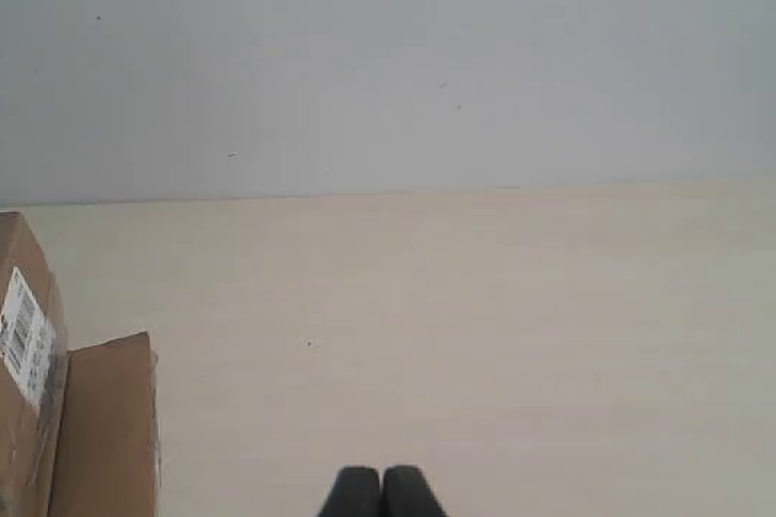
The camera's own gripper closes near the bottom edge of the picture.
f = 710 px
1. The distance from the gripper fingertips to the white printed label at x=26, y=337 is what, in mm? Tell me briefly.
303 millimetres, roughly.
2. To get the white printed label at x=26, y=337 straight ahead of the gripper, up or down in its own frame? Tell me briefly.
Move down.
